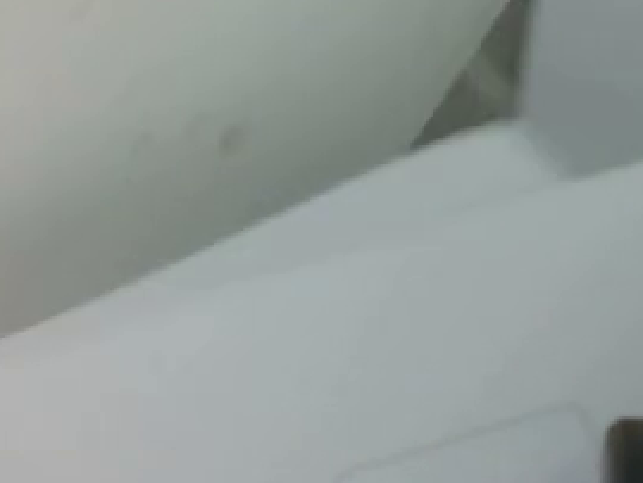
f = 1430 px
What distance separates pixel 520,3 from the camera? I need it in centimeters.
The camera is 36.4 centimeters from pixel 520,3.
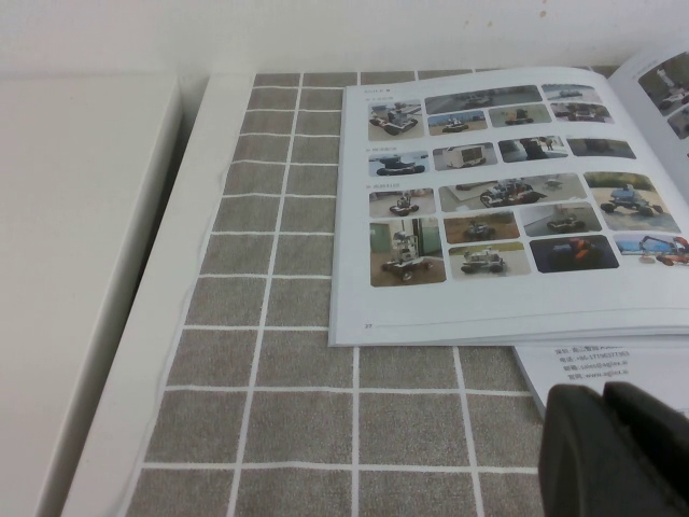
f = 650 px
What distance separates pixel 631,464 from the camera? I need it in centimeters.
The camera is 8.3 centimeters from pixel 631,464.
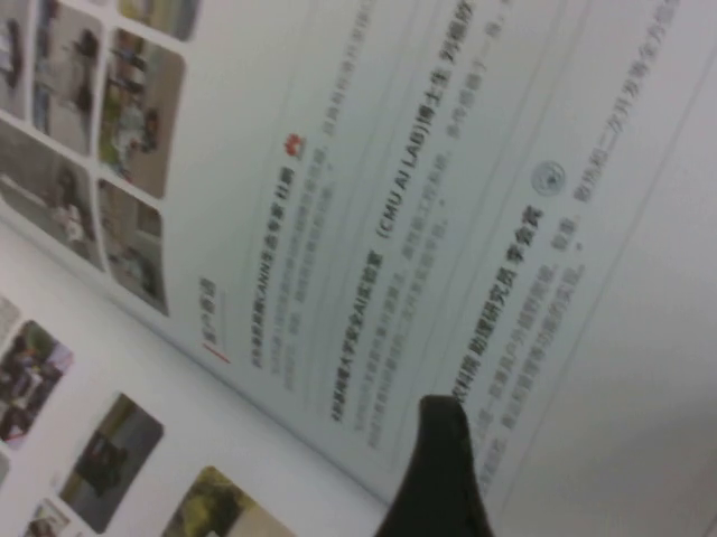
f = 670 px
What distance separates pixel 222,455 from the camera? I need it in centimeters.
The camera is 20.8 centimeters from pixel 222,455.
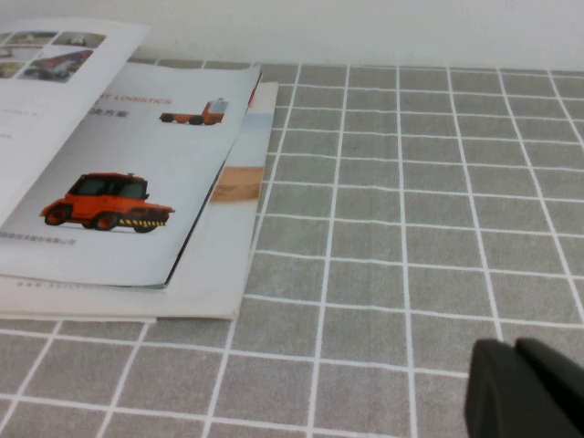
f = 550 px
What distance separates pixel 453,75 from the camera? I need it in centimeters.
The camera is 54.3 centimeters from pixel 453,75.
